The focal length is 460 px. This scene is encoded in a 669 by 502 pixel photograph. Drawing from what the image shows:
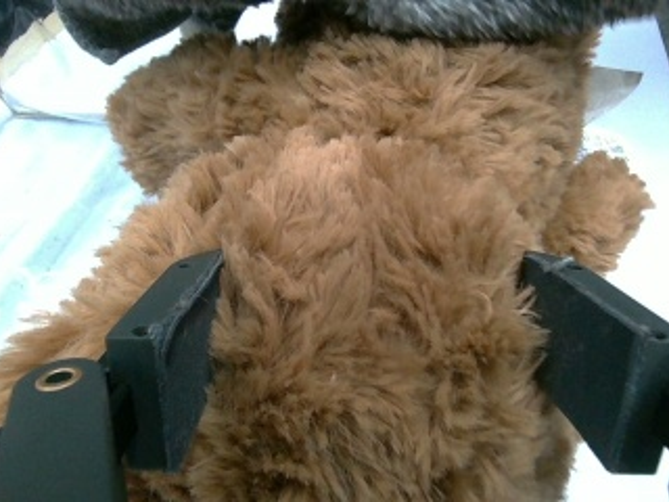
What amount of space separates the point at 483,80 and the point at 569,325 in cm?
7.7

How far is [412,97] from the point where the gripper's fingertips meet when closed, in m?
0.060

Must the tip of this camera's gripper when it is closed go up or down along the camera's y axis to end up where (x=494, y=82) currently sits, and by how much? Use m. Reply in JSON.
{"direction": "up", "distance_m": 0.055}

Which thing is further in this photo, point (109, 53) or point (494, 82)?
point (109, 53)

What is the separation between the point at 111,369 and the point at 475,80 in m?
0.114

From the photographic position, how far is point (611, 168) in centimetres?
14.9

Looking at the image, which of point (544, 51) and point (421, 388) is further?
point (544, 51)

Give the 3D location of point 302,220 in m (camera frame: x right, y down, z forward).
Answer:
(-0.007, -0.006, 0.093)

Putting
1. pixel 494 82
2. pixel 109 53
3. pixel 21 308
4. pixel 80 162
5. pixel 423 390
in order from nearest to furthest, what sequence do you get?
pixel 423 390 < pixel 494 82 < pixel 109 53 < pixel 21 308 < pixel 80 162

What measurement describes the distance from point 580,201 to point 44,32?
19.24 inches

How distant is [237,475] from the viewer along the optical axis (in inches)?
3.16

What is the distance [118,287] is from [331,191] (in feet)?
0.162

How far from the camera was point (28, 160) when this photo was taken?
30.8 cm

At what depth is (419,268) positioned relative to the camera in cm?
8.7

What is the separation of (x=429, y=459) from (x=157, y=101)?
0.152 metres

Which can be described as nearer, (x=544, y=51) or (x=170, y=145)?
(x=544, y=51)

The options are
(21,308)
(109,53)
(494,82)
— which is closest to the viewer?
(494,82)

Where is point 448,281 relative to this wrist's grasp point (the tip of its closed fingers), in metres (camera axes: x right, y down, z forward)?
(0.013, -0.002, -0.027)

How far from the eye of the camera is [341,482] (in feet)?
0.257

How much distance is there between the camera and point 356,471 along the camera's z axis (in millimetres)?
79

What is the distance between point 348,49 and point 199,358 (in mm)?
112

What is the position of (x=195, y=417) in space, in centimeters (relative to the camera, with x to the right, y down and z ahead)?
(-2.4, 2.9, 7.7)

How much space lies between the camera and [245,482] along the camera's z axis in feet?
0.262

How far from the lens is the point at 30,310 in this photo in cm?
23.2

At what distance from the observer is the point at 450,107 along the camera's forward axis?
129 mm

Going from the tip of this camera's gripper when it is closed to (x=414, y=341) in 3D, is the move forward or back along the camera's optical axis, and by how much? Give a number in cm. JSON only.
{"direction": "back", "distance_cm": 2.9}

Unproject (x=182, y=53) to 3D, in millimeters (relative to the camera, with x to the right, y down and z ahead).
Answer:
(-57, -75, 170)
